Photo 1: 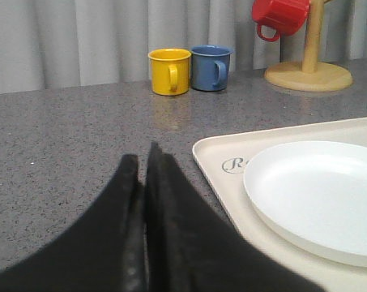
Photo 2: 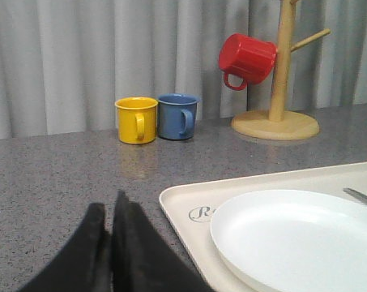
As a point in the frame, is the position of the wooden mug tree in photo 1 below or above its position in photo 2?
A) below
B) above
B

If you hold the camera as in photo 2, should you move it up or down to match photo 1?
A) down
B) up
A

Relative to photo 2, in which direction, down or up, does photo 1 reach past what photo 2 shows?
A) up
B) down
B

